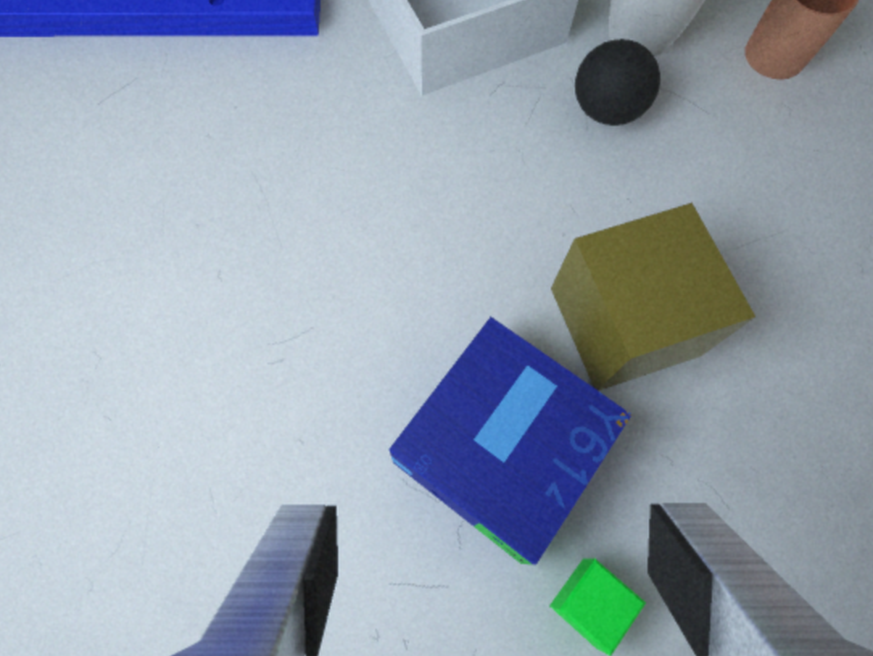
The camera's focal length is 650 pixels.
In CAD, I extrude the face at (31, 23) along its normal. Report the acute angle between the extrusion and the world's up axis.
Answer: 90 degrees
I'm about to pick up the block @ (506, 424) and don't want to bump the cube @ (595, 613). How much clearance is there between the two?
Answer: 1.6 cm
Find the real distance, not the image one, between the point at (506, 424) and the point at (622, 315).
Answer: 5.8 cm
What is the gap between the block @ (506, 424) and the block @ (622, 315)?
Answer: 1.1 cm
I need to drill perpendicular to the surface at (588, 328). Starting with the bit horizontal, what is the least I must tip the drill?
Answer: 0 degrees
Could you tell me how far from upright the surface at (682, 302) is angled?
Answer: 90 degrees
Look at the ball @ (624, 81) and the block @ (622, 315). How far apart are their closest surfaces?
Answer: 6.5 cm
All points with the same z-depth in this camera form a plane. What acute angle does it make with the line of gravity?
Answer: 71 degrees
